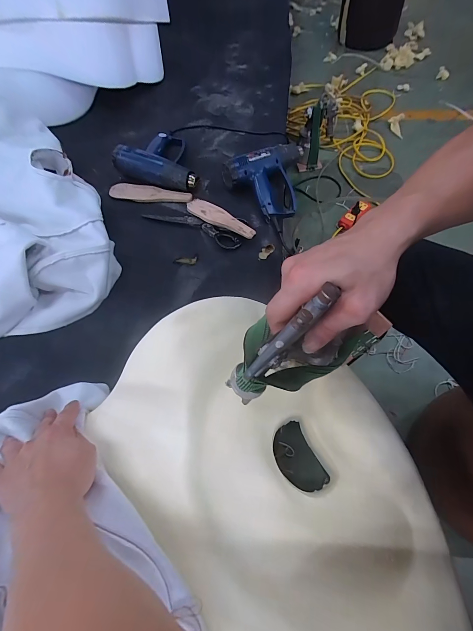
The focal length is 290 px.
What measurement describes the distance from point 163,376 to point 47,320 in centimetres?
34.5

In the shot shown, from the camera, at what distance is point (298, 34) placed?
197.7 centimetres

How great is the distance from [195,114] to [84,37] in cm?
42.3

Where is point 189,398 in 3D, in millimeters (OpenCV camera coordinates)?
(-70, 127, 442)

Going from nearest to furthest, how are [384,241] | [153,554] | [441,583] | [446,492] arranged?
[384,241], [153,554], [441,583], [446,492]

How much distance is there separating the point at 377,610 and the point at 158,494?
0.303m

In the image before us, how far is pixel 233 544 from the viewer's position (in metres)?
0.376

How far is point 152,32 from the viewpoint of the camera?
1.055 m

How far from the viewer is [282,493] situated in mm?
418

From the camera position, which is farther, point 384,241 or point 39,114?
point 39,114

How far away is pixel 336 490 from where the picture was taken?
1.427 ft

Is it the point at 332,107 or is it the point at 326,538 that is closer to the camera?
the point at 326,538

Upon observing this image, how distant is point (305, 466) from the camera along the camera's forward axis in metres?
0.740

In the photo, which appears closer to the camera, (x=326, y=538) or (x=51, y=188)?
(x=326, y=538)

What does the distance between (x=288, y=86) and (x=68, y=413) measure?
79.95 inches

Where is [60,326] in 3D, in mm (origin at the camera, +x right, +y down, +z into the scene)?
(-375, 24, 637)

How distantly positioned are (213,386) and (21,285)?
0.419 meters

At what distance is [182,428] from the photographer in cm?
42.5

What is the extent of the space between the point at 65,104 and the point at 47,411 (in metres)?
1.104

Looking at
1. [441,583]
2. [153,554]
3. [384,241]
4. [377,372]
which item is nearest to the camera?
[384,241]

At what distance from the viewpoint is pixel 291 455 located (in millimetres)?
757

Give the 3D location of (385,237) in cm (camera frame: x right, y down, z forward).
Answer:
(12.9, -6.8, 24.0)

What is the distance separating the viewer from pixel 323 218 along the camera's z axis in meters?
1.163
